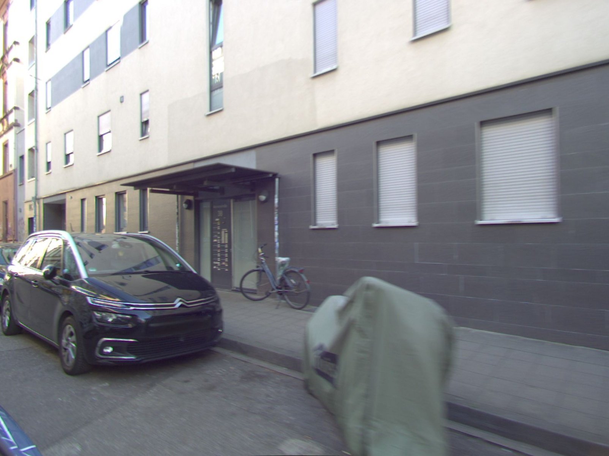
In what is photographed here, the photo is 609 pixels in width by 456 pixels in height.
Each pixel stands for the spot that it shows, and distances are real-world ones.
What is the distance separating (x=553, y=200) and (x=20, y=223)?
80.6 ft

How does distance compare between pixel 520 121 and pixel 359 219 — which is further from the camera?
pixel 359 219

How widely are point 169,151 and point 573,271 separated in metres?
9.58

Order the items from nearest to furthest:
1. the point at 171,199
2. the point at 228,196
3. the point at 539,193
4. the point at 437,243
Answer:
1. the point at 539,193
2. the point at 437,243
3. the point at 228,196
4. the point at 171,199

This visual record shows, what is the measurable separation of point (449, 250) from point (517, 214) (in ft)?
3.23

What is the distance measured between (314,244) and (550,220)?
377cm

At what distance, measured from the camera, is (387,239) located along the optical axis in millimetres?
6190

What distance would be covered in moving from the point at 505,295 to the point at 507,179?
4.97 feet

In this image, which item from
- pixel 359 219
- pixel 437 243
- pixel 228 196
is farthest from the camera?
pixel 228 196

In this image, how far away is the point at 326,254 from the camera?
22.9 feet

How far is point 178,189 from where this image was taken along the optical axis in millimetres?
9701

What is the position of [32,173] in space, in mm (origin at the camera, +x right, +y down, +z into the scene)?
(-14379, -2789, 19801)

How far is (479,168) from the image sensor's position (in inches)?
210

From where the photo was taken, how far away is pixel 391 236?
6.16m

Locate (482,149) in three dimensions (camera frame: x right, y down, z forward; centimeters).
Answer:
(248, -106, 532)

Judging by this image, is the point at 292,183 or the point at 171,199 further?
the point at 171,199

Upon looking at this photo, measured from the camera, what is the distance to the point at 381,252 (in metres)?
6.29

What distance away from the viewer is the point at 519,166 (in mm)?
5082

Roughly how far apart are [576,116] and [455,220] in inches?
73.2

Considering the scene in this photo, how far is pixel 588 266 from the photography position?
452 cm

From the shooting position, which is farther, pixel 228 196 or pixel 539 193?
pixel 228 196

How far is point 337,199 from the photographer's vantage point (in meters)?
6.89

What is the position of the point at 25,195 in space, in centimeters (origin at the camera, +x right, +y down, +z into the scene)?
(-1475, -166, 1982)
